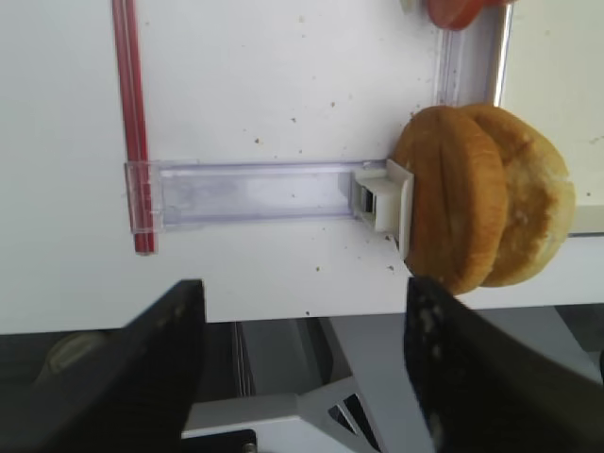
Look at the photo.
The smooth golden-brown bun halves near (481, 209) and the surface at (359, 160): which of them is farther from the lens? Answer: surface at (359, 160)
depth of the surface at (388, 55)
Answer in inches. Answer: 9.7
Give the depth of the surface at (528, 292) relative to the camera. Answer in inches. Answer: 12.1
